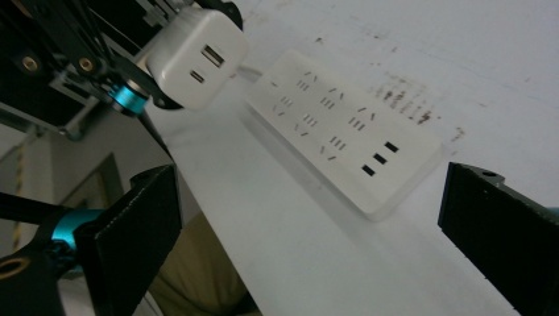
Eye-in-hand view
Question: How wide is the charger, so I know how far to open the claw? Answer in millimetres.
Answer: Approximately 47 mm

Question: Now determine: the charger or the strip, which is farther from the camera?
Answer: The strip

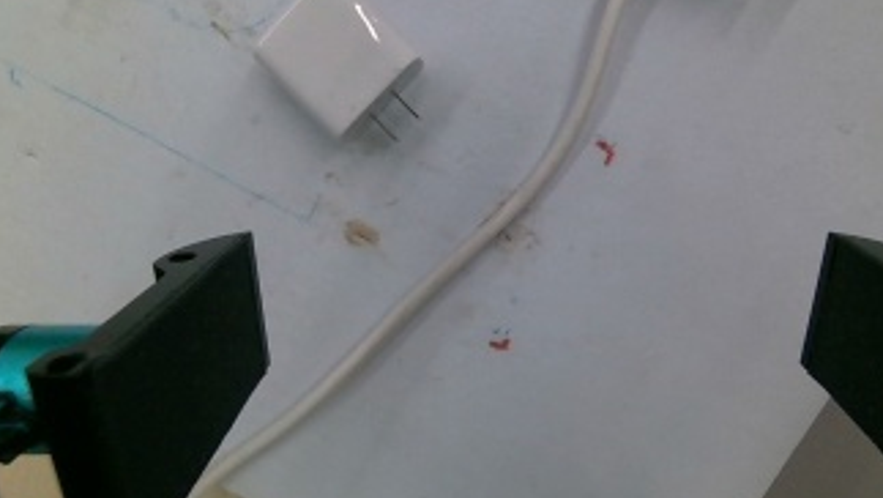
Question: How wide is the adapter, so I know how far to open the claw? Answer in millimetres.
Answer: Approximately 50 mm

